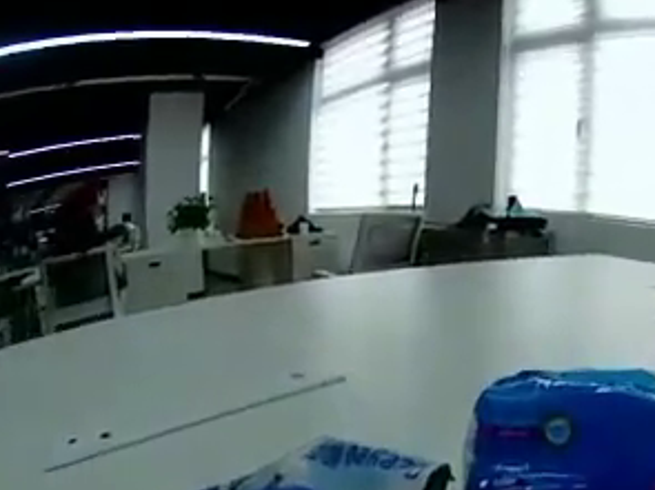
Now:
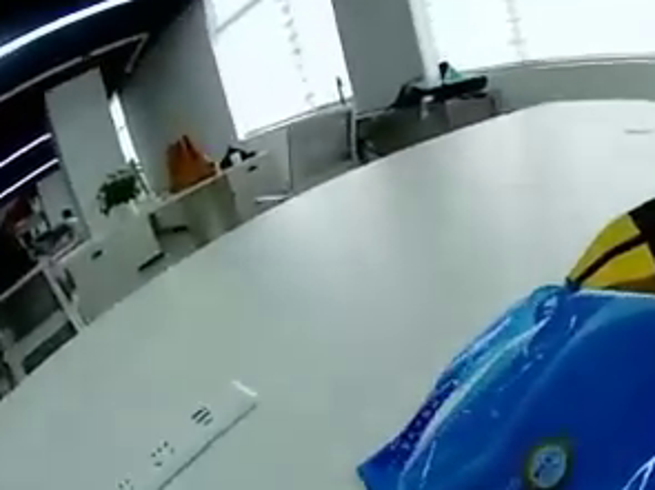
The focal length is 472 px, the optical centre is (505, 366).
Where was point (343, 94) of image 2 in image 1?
[415, 200]
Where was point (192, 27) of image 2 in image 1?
[298, 90]
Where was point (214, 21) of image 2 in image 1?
[320, 91]
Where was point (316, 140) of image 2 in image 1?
[380, 236]
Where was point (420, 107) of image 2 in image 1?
[483, 232]
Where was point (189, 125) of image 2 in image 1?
[270, 182]
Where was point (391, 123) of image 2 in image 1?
[452, 240]
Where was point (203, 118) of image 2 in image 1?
[282, 181]
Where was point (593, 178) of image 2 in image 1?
[616, 312]
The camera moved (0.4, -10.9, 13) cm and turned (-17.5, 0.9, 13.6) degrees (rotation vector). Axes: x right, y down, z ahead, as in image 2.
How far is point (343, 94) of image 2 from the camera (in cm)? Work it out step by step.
Match in image 1: (415, 200)
Lens distortion: too large to triangulate
Estimated depth ≈ 264.6 cm
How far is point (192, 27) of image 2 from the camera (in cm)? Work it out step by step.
Match in image 1: (298, 90)
Lens distortion: too large to triangulate
Estimated depth ≈ 276.0 cm
